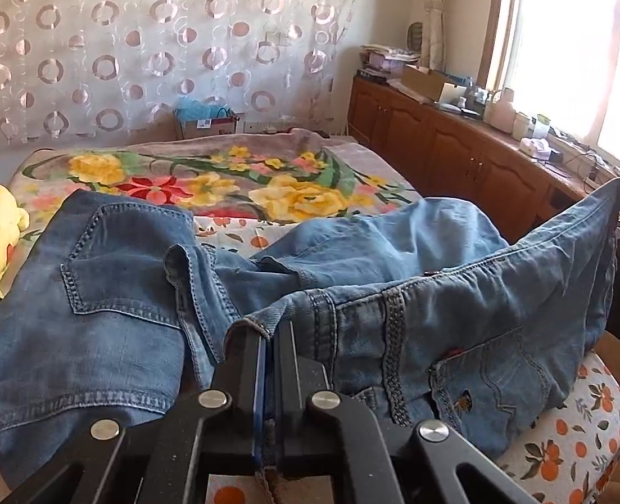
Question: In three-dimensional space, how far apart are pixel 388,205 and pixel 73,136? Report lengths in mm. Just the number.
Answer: 1665

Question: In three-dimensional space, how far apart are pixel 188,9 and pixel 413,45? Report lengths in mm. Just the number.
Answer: 1454

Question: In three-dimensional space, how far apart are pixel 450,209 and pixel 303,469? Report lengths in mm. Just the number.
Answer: 527

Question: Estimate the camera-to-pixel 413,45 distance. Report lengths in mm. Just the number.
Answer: 1975

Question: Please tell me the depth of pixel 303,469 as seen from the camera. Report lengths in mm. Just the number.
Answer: 66

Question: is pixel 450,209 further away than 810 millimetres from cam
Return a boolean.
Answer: false

